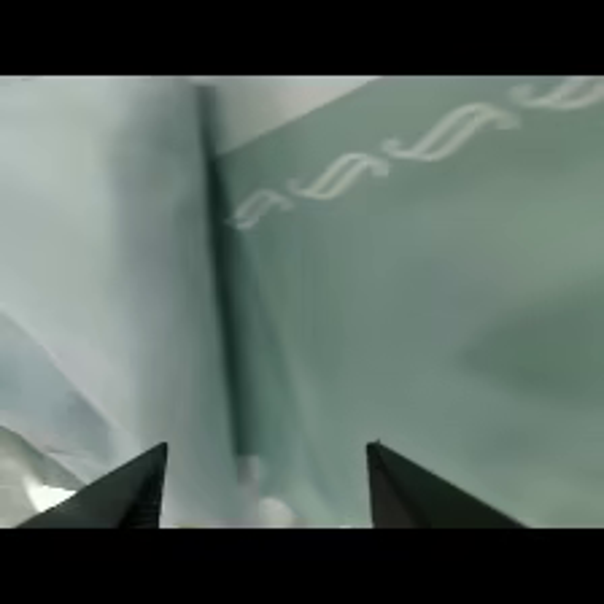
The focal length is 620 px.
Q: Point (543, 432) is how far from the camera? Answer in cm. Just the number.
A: 14.8
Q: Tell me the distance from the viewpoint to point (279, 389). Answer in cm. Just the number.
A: 21.6
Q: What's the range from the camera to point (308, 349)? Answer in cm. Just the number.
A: 19.9
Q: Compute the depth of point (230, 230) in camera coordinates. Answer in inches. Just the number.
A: 8.2
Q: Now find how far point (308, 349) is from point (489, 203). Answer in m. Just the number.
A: 0.076
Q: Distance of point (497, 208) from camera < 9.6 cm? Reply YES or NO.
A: NO
